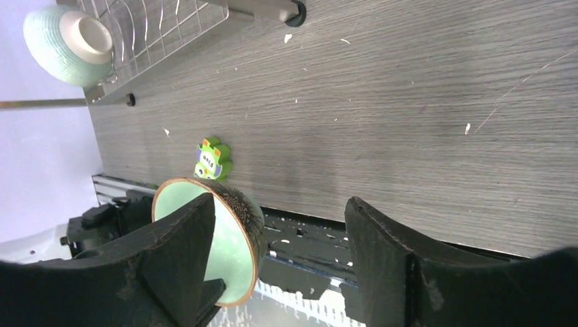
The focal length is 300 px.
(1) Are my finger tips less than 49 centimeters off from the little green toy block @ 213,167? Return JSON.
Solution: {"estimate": true}
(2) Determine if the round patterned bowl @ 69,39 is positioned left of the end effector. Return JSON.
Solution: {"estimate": true}
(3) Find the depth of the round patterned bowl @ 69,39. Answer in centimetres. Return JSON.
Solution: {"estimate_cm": 38.2}
